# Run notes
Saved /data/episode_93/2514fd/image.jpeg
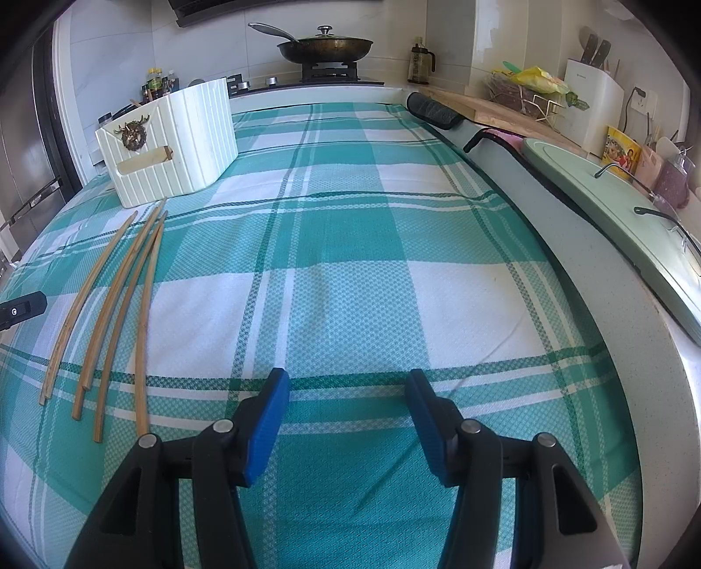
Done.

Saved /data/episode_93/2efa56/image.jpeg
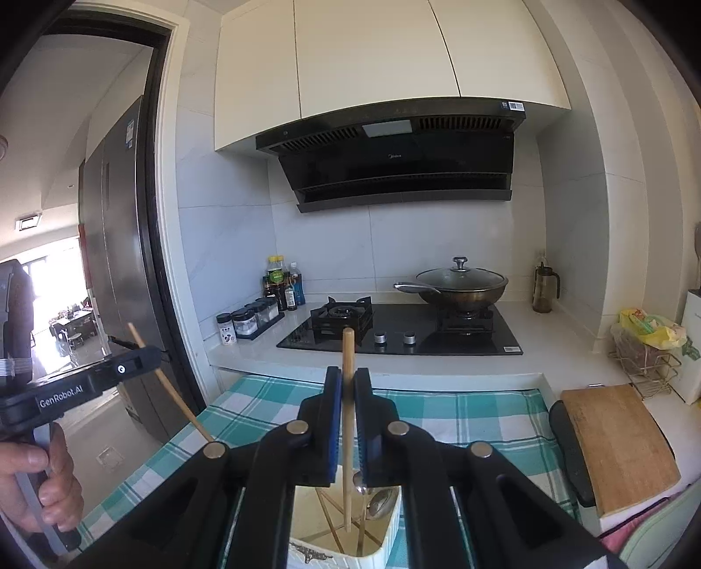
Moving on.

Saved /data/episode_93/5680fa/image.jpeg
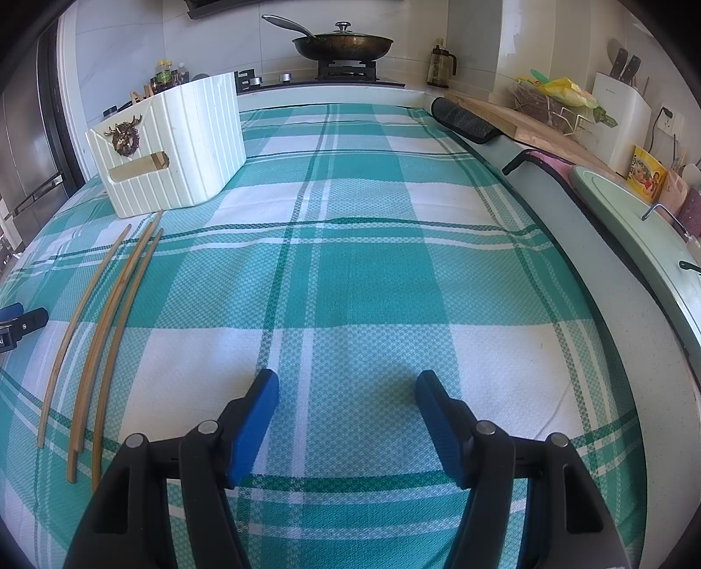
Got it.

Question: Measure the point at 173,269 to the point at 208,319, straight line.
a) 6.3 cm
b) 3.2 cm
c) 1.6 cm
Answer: a) 6.3 cm

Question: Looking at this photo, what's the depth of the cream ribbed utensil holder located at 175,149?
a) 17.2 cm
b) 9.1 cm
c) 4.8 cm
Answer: a) 17.2 cm

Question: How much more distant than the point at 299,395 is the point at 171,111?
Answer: 2.9 cm

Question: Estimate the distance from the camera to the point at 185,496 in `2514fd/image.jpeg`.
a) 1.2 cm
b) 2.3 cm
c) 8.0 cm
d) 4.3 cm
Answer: c) 8.0 cm

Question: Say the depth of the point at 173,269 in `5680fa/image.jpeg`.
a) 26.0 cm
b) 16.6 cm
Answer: b) 16.6 cm

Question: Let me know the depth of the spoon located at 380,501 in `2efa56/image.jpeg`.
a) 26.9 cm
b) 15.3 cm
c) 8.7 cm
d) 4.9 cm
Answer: a) 26.9 cm

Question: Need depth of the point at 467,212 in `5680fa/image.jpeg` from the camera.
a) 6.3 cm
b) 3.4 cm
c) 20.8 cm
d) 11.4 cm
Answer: c) 20.8 cm

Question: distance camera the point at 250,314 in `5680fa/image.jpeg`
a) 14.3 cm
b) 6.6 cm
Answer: a) 14.3 cm

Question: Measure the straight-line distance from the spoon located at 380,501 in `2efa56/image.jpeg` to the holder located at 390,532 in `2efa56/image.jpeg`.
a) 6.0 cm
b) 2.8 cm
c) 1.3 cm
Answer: a) 6.0 cm

